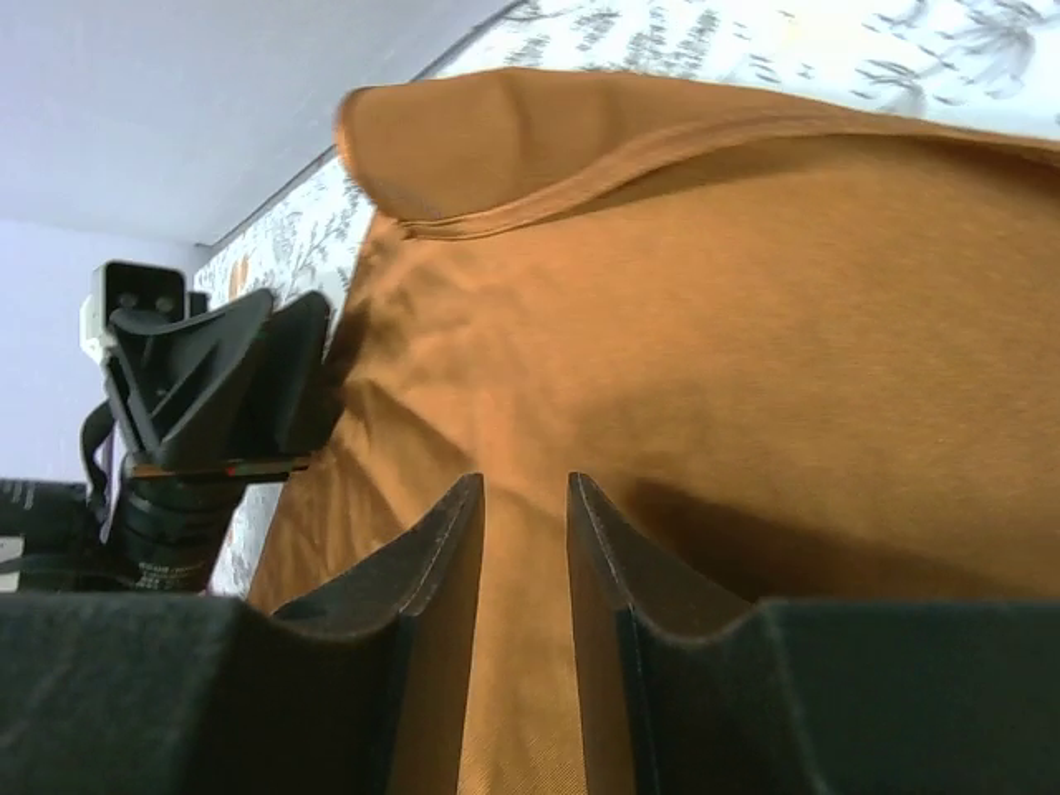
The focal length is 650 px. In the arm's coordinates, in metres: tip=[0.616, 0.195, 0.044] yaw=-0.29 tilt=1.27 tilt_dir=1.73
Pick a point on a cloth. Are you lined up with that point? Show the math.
Cloth: at (767, 310)
Going straight down, the gripper lands at: (590, 490)
Gap right in the picture ≈ 0.053 m
Gap up in the picture ≈ 0.032 m
Picture right, in the arm's axes = (cos(yaw), sin(yaw)) = (cos(-0.29), sin(-0.29)) = (0.958, -0.286)
Picture up, in the arm's axes = (-sin(yaw), cos(yaw)) = (0.286, 0.958)
Move = gap right · picture right + gap up · picture up = 0.053 · (0.958, -0.286) + 0.032 · (0.286, 0.958) = (0.060, 0.015) m
New position = tip + move = (0.616, 0.195) + (0.060, 0.015) = (0.676, 0.210) m
Length of the move = √(0.060² + 0.015²) = 0.062 m
Lined up (within 0.02 m)? 0.062 ≥ 0.02, so no
